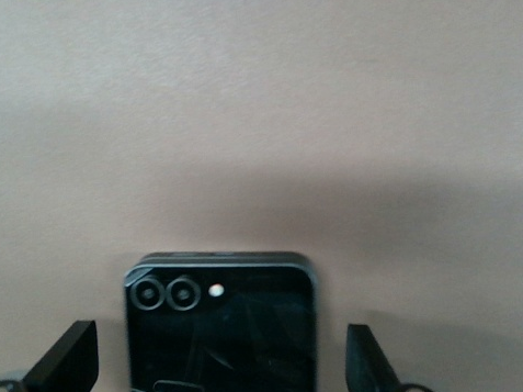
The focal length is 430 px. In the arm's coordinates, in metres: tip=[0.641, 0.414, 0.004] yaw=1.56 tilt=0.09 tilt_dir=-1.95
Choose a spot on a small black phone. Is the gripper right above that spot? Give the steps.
Small black phone: pixel (223, 323)
Going straight down, the gripper lands at: (225, 334)
Error right in the image ≈ 0.000 m
Error up in the image ≈ 0.007 m
Image right, in the arm's axes = (cos(yaw), sin(yaw)) = (cos(1.56), sin(1.56)) = (0.011, 1.000)
Image up, in the arm's axes = (-sin(yaw), cos(yaw)) = (-1.000, 0.011)
Move = error right × image right + error up × image up = 0.000 × (0.011, 1.000) + 0.007 × (-1.000, 0.011) = (-0.007, 0.000) m
Target = tip + move = (0.641, 0.414) + (-0.007, 0.000) = (0.634, 0.414) m
Distance to move = √((-0.007)² + 0.000²) = 0.007 m
Lined up (within 0.02 m)? 0.007 < 0.02, so yes
